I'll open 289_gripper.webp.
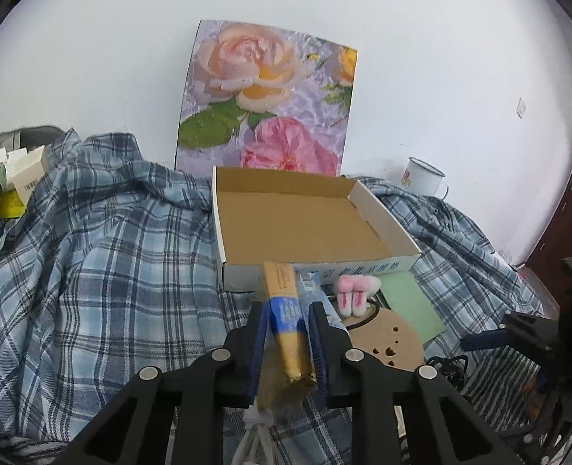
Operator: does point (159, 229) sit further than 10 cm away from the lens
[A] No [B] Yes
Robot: [B]
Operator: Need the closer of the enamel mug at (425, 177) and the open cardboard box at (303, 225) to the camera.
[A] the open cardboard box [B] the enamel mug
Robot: [A]
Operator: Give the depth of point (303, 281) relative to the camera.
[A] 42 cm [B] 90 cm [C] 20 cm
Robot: [C]
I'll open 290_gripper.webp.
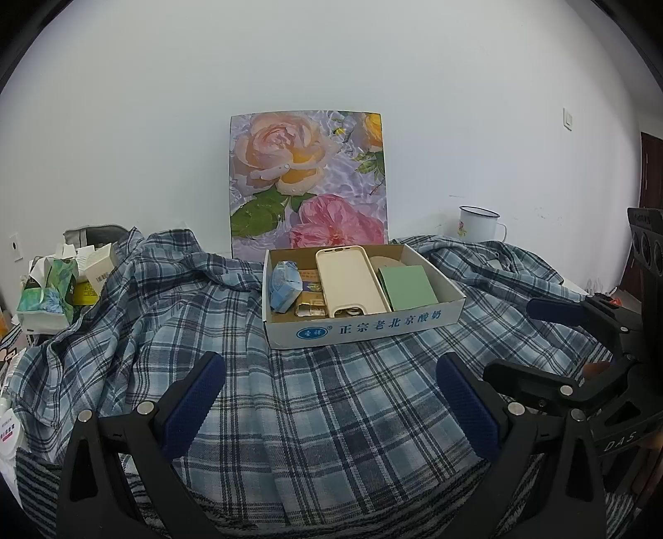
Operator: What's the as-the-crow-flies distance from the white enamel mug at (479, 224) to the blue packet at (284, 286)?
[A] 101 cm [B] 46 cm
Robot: [B]
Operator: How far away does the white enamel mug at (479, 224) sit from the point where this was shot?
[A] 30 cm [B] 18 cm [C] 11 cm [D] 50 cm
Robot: [D]
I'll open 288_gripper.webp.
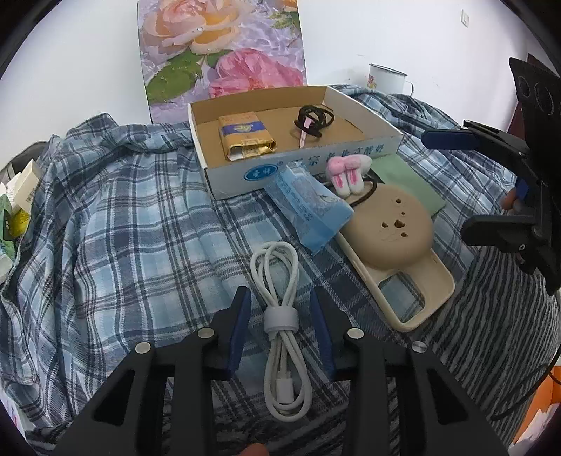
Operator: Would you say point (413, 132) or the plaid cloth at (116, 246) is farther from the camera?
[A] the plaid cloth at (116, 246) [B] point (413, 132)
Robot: [B]
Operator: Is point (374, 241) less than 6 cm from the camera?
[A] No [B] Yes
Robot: [A]
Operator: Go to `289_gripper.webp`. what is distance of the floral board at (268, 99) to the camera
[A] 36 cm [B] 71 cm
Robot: [A]
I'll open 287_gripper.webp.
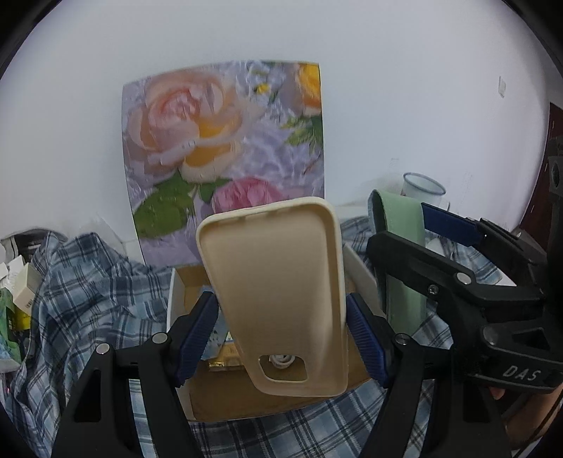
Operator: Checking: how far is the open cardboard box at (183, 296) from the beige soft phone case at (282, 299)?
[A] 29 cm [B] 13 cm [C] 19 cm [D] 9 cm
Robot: [C]
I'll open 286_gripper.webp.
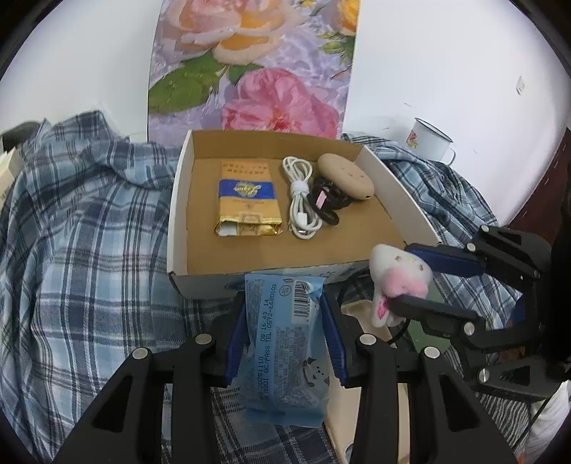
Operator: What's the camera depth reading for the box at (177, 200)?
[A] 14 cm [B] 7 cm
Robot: [A]
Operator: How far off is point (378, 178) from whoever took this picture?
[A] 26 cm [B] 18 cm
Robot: [A]
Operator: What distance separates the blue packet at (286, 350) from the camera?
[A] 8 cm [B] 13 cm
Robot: [A]
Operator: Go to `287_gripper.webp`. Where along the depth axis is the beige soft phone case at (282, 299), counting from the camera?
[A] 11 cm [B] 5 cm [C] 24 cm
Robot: [A]
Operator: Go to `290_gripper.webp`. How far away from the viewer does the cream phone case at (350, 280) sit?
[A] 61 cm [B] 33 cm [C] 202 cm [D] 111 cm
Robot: [B]
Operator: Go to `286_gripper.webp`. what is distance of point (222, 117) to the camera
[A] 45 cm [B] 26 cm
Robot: [B]
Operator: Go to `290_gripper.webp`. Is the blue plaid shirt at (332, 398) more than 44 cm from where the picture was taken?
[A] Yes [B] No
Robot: [B]
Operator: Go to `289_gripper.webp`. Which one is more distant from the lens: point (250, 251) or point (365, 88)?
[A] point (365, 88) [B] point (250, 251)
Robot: [A]
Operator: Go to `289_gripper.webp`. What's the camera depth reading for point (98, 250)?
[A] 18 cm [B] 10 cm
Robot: [A]
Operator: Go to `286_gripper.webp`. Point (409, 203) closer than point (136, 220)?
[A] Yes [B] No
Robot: [B]
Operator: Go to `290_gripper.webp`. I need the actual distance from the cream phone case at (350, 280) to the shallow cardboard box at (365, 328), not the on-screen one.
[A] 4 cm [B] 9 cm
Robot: [B]
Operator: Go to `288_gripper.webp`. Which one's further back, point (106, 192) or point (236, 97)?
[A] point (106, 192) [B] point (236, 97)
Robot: [B]
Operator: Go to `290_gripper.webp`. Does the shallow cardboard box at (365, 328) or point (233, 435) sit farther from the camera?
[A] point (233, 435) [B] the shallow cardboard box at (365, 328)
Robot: [B]
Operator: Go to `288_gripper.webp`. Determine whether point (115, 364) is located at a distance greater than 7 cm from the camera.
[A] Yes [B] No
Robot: [A]
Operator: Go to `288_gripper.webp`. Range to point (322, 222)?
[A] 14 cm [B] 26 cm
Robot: [A]
